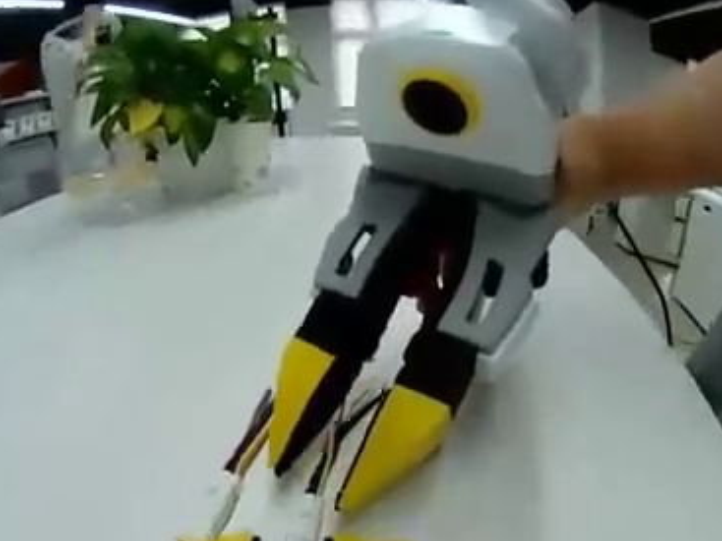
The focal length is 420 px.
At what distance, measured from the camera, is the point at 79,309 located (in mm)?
277

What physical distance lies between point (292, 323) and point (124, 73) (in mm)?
502

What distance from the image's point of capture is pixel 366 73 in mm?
137

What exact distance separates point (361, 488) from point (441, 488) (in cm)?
4.3

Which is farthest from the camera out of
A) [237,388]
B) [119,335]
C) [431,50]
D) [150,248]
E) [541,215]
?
[150,248]

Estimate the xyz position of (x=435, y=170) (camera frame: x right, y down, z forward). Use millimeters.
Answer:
(30, -40, 160)

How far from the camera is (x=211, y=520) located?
115mm

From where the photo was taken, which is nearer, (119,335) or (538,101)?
(538,101)

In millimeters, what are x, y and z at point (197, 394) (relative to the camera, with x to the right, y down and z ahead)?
(-82, 61, 191)

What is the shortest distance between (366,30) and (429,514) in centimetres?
576.7

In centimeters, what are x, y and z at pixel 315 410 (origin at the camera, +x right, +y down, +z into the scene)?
(-1.6, 4.9, 14.0)

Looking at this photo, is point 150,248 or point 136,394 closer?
point 136,394

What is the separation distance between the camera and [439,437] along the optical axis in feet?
0.419

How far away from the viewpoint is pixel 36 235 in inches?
20.54

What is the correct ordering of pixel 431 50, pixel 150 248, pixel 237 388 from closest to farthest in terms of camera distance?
pixel 431 50
pixel 237 388
pixel 150 248

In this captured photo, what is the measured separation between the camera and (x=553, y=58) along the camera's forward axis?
127mm

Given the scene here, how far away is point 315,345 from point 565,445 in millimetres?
127

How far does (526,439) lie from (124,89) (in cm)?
63.4

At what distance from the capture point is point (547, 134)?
0.425 feet

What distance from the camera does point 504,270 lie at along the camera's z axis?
14.6 cm

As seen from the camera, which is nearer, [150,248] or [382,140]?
[382,140]

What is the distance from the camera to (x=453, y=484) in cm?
14.6

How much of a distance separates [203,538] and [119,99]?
0.617 m
